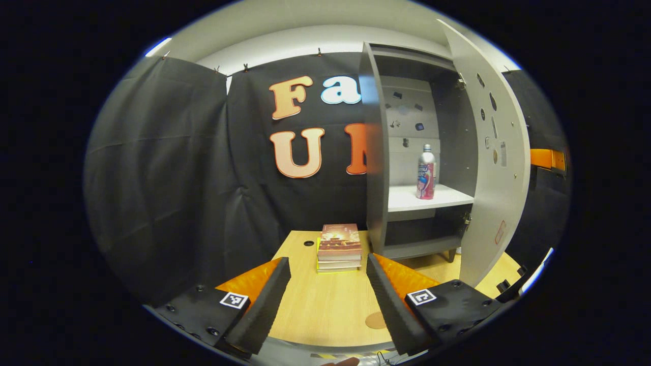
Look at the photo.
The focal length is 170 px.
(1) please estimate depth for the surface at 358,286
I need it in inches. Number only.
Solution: 18.4
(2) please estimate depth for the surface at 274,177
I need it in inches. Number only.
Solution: 37.5
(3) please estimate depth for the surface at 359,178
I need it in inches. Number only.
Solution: 33.8
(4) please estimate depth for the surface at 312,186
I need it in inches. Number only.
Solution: 36.1
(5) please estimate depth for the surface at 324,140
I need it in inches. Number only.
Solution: 33.4
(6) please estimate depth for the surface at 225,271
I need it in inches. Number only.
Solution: 27.2
